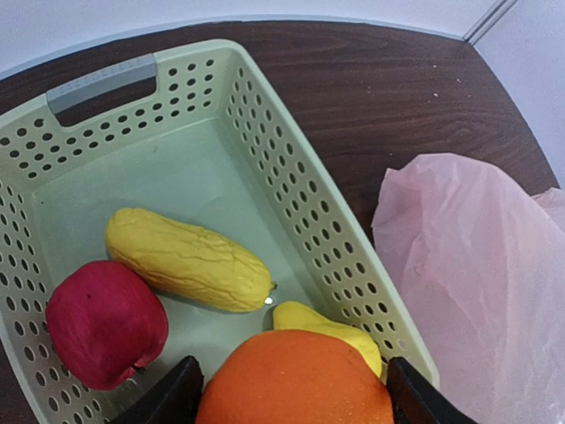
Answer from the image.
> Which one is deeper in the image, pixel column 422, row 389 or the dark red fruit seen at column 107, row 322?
the dark red fruit seen at column 107, row 322
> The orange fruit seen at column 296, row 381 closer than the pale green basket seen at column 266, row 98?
yes
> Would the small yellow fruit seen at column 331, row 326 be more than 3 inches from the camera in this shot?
yes
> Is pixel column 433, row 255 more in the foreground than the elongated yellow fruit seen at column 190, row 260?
no
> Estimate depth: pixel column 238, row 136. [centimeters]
roughly 24.2 centimeters
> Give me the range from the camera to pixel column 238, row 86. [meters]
roughly 0.209 meters
